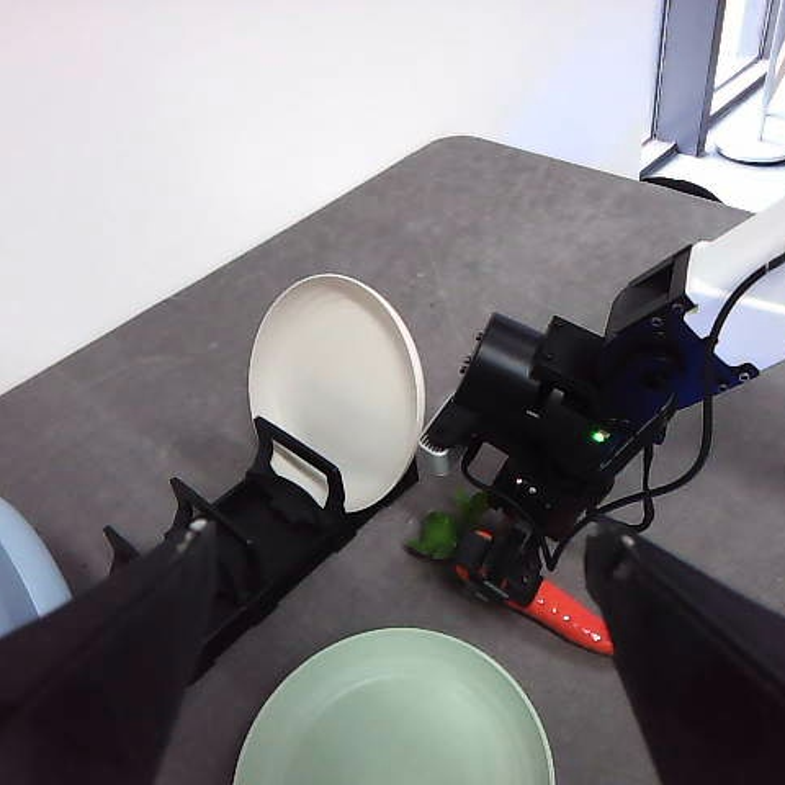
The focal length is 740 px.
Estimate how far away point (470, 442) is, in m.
0.485
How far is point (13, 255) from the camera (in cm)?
77.5
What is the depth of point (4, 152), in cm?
72.6
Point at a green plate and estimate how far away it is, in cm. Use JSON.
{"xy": [388, 707], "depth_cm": 51.3}
